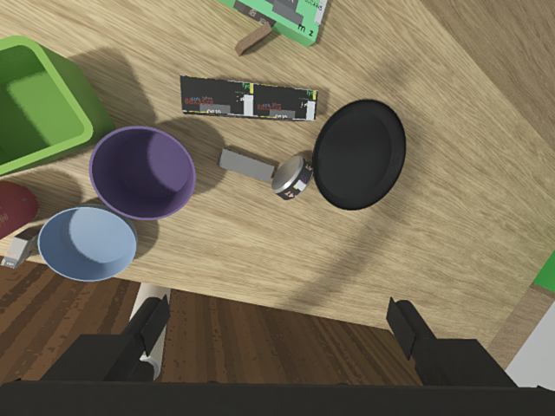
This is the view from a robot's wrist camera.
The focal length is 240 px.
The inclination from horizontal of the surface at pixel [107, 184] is 86°.
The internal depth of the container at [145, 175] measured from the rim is 90 mm.
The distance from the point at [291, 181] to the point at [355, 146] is 202 mm.
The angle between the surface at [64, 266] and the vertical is 7°.
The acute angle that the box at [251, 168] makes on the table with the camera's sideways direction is 21°.
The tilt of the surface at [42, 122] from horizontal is 0°.
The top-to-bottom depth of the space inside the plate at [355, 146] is 21 mm.
